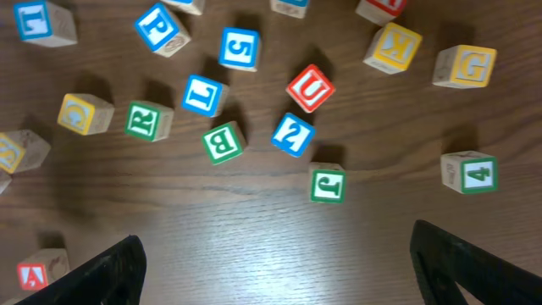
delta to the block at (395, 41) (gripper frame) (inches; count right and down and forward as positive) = (4.0, -2.4, 6.6)
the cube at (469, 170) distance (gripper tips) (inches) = 8.9
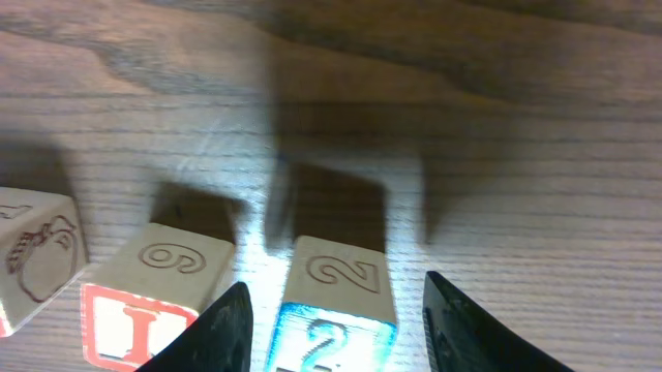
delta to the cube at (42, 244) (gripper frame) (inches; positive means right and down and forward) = (-3.2, -0.6, 0.3)
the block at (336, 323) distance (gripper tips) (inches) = 0.5
